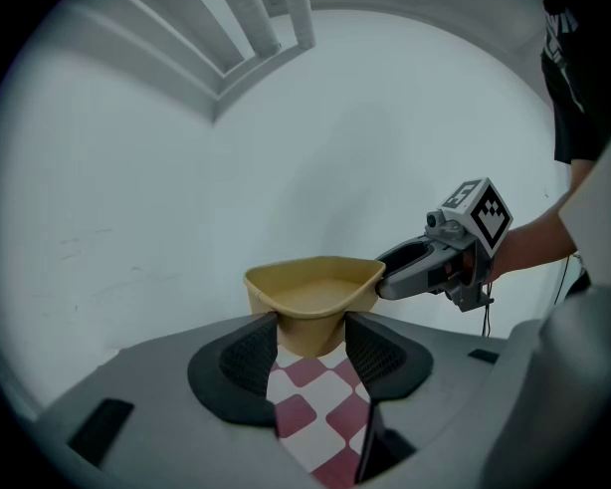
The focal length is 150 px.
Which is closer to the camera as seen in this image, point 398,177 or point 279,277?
point 279,277

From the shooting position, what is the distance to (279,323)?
98 mm

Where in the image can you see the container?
(316, 289)

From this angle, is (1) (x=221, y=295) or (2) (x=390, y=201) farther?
(1) (x=221, y=295)

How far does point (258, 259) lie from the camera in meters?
0.696

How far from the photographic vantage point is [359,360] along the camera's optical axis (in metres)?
0.076

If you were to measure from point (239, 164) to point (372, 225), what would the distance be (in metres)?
0.654

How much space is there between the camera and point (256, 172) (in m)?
0.612

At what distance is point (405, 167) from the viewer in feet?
1.631

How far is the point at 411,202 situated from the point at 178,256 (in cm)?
100.1

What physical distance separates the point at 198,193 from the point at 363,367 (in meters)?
0.839

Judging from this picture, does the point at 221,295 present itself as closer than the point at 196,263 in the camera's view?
No

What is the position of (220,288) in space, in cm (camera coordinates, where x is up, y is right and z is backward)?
(-25.2, -48.5, -78.3)

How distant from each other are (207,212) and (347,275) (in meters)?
0.779

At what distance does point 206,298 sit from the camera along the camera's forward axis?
694 mm

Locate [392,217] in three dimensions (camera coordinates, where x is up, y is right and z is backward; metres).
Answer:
(0.108, 0.353, -0.550)

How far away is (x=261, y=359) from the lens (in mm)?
75

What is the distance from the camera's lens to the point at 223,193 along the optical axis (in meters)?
0.662
